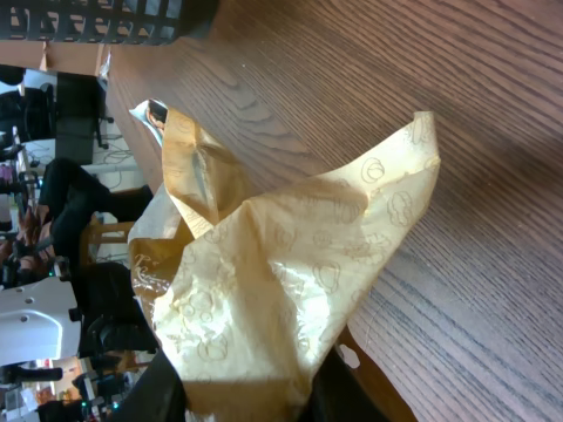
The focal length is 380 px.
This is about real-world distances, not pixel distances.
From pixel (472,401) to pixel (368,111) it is 19.8 cm.
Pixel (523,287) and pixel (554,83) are 10.5 cm apart.
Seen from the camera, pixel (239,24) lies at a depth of 39.3 cm.
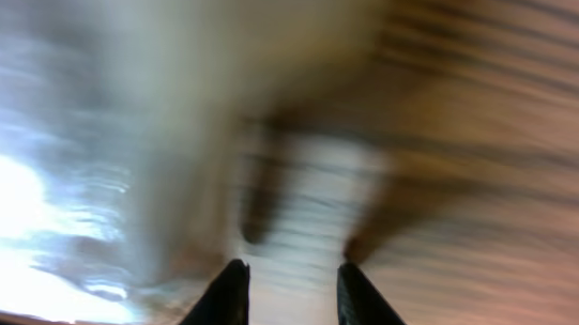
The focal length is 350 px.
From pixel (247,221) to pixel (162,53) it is 4.8 cm.
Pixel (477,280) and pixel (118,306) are 13.8 cm apart.
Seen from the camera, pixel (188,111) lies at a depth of 7.1 cm.
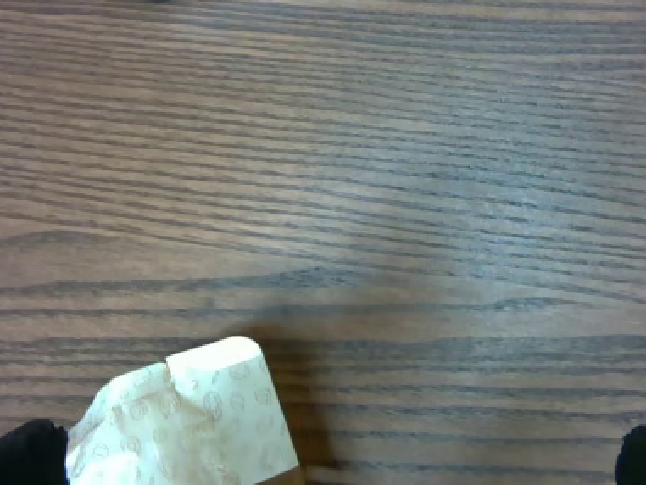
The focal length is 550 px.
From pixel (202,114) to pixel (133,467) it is 12.2 cm.
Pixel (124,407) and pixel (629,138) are 18.5 cm apart.
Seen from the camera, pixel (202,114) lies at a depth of 20.7 cm.
